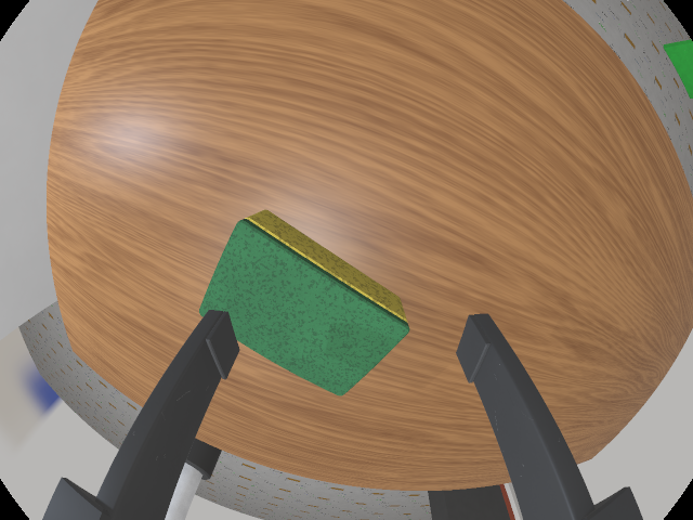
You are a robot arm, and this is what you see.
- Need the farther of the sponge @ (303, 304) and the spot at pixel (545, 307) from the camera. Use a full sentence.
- Between the sponge @ (303, 304) and the spot at pixel (545, 307), the one lying at greater depth is the spot at pixel (545, 307).
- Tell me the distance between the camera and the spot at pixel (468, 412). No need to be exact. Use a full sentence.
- The distance from the camera to the spot at pixel (468, 412) is 20 cm.
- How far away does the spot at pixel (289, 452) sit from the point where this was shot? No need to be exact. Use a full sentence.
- The camera is separated from the spot at pixel (289, 452) by 23 cm.
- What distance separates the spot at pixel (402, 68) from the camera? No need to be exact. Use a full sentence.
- In this image, the depth of the spot at pixel (402, 68) is roughly 11 cm.
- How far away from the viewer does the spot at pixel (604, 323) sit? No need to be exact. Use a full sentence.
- In camera coordinates, the spot at pixel (604, 323) has a depth of 17 cm.
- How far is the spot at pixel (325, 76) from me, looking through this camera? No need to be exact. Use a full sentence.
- In camera coordinates, the spot at pixel (325, 76) has a depth of 12 cm.
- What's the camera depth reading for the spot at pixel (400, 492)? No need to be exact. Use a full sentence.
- The spot at pixel (400, 492) appears at a camera distance of 151 cm.
